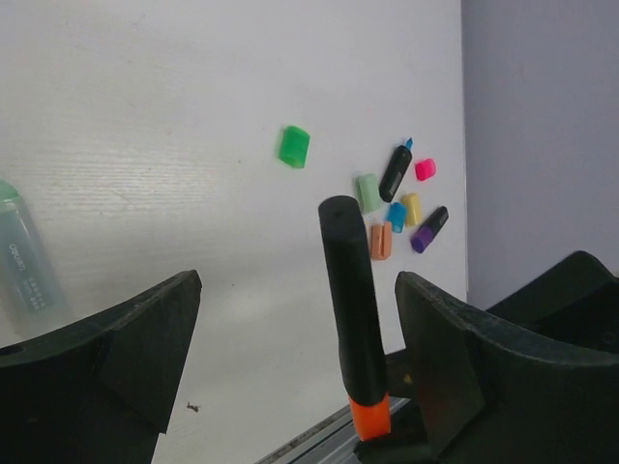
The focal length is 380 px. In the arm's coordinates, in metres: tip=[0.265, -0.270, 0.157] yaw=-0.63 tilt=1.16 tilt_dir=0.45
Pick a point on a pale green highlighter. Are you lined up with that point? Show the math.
Pale green highlighter: pixel (24, 256)
Going straight down, the gripper lands at: (140, 271)
Gap right in the image ≈ -0.064 m
Gap up in the image ≈ 0.009 m
Image right, in the arm's axes = (cos(yaw), sin(yaw)) = (cos(-0.63), sin(-0.63)) = (0.808, -0.589)
Image up, in the arm's axes = (-sin(yaw), cos(yaw)) = (0.589, 0.808)
Move = gap right × image right + gap up × image up = -0.064 × (0.808, -0.589) + 0.009 × (0.589, 0.808) = (-0.046, 0.045) m
Target = tip + move = (0.265, -0.270) + (-0.046, 0.045) = (0.219, -0.225) m
Length of the move = √((-0.046)² + 0.045²) = 0.064 m
Lined up (within 0.02 m)? 0.064 ≥ 0.02, so no
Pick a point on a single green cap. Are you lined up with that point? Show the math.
Single green cap: pixel (293, 146)
Going straight down, the gripper lands at: (140, 271)
Gap right in the image ≈ 0.125 m
Gap up in the image ≈ 0.105 m
Image right, in the arm's axes = (cos(yaw), sin(yaw)) = (cos(-0.63), sin(-0.63)) = (0.808, -0.589)
Image up, in the arm's axes = (-sin(yaw), cos(yaw)) = (0.589, 0.808)
Move = gap right × image right + gap up × image up = 0.125 × (0.808, -0.589) + 0.105 × (0.589, 0.808) = (0.163, 0.011) m
Target = tip + move = (0.265, -0.270) + (0.163, 0.011) = (0.428, -0.259) m
Length of the move = √(0.163² + 0.011²) = 0.163 m
Lined up (within 0.02 m)? 0.163 ≥ 0.02, so no
